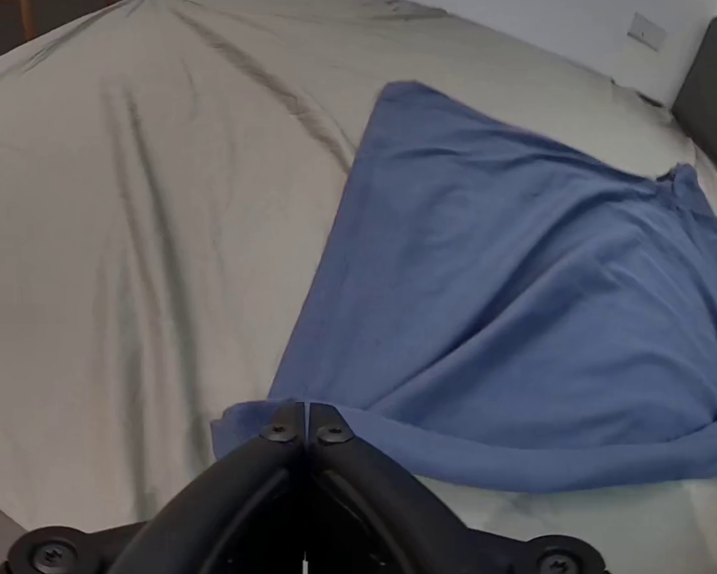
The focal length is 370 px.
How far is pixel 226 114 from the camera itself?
1.177 ft

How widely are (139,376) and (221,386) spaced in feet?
0.162

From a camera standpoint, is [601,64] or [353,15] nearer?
[353,15]

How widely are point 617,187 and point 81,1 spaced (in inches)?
61.04

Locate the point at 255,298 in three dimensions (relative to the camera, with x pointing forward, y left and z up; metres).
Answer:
(0.234, 0.066, -0.008)

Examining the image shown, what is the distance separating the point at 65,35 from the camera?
0.479m

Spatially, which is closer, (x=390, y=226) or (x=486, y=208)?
(x=390, y=226)

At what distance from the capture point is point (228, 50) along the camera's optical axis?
48.3 centimetres

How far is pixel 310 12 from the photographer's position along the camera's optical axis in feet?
2.356

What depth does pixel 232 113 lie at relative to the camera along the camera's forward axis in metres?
0.363

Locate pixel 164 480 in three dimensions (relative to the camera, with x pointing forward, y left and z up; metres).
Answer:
(0.157, 0.094, -0.102)

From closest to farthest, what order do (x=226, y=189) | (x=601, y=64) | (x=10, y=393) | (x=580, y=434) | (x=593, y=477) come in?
(x=10, y=393) → (x=593, y=477) → (x=580, y=434) → (x=226, y=189) → (x=601, y=64)

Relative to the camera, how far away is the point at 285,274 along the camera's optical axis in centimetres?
25.1

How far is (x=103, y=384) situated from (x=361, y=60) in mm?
587

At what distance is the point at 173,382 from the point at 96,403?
49mm

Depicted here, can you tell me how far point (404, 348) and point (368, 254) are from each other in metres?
0.079

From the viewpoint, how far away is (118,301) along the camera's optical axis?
208 mm

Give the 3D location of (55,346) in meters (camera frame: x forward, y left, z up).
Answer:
(0.177, 0.185, -0.043)

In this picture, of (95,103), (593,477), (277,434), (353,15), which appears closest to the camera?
(277,434)

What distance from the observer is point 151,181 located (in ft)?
0.905

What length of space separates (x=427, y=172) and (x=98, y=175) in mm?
318

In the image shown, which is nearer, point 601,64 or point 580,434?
point 580,434

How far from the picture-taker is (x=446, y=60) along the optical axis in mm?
636
